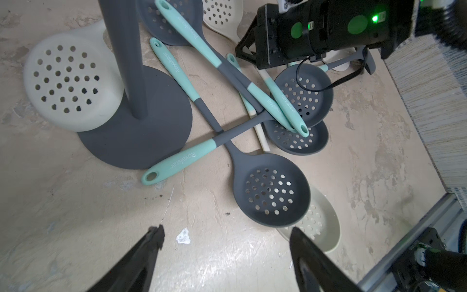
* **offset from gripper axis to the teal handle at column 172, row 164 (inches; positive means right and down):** (-2.6, 1.1)
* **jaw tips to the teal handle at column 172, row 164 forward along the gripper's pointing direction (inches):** 4.3
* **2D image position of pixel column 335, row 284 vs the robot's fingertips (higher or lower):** lower
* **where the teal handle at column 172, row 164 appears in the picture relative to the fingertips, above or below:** above
